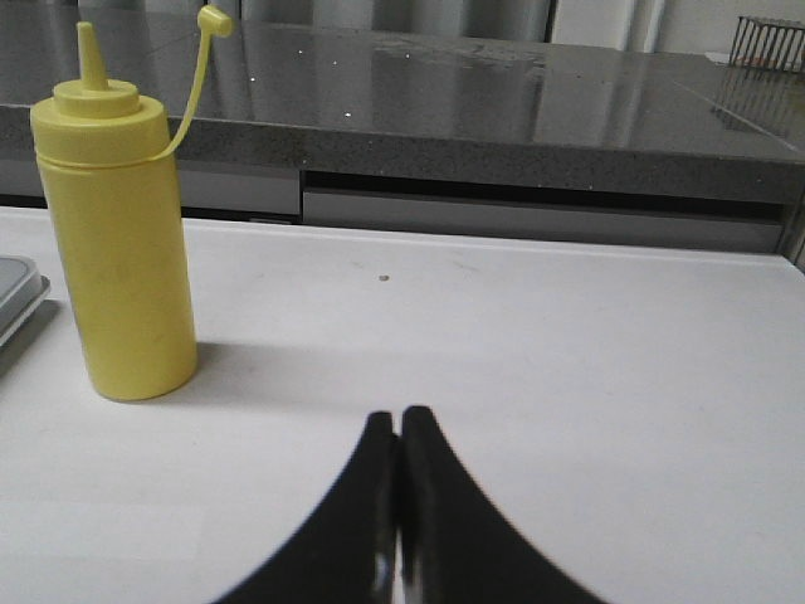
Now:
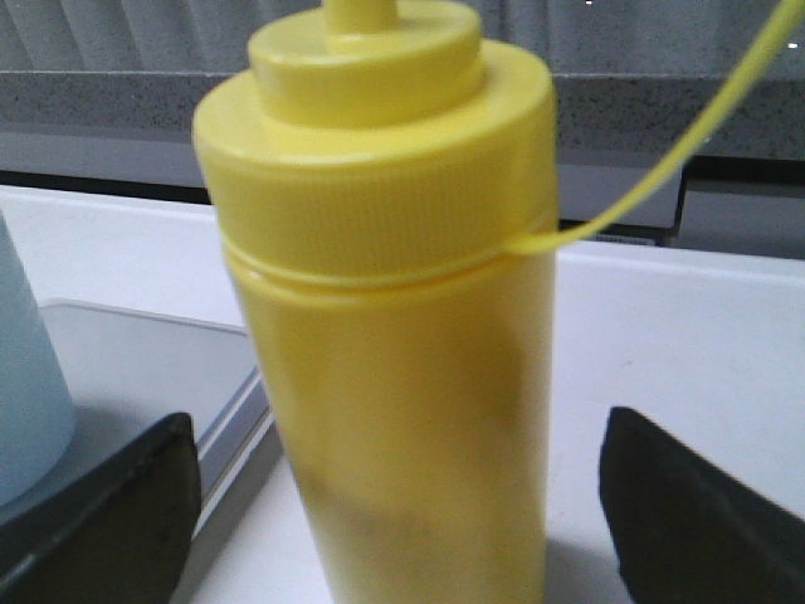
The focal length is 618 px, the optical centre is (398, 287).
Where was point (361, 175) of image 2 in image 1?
[94, 131]
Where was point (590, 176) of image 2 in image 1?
[249, 182]
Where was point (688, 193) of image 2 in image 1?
[304, 193]
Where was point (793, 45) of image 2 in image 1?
[348, 114]
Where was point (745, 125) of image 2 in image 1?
[320, 153]
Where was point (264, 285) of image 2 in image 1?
[54, 167]
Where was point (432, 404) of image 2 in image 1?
[123, 218]
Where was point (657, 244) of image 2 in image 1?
[291, 224]
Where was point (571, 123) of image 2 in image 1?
[231, 148]
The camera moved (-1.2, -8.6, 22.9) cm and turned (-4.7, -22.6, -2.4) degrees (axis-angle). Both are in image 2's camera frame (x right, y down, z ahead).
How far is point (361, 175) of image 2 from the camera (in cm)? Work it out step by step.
In image 1: (94, 131)
Lens distortion: small
With the camera's turn undone = (94, 131) rotated by (4.7, 22.6, 2.4) degrees = (363, 87)
Parallax in y = 87 - 175 = -88 px
Pixels from centre = 87 - 287 = -200 px
Depth = (focal length * move down - pixels from centre * move ahead) / parallax = (618 * (-8.6) - (-200) * 22.9) / (-88) = (-5314.8 - (-4580)) / (-88) = -734.8 / (-88) = 8.3 cm
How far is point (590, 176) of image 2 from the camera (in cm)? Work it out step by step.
In image 1: (249, 182)
Lens distortion: small
With the camera's turn undone = (249, 182) rotated by (4.7, 22.6, 2.4) degrees = (502, 129)
Parallax in x = 502 - 590 = -88 px
Pixels from centre = 502 - 398 = 104 px
Depth = (focal length * move right - pixels from centre * move ahead) / parallax = (618 * (-1.2) - 104 * 22.9) / (-88) = (-741.6 - 2381.6) / (-88) = -3123.2 / (-88) = 35.5 cm
